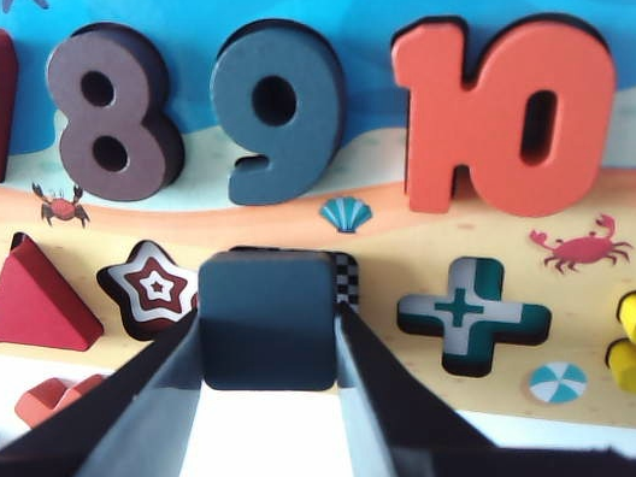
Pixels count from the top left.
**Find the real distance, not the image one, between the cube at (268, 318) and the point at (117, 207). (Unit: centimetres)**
5.7

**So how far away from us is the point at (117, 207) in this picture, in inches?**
5.6

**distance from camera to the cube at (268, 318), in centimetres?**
11.3

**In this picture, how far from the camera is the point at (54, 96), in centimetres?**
12.2

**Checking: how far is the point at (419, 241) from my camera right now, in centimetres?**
13.0

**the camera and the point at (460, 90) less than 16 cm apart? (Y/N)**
Y

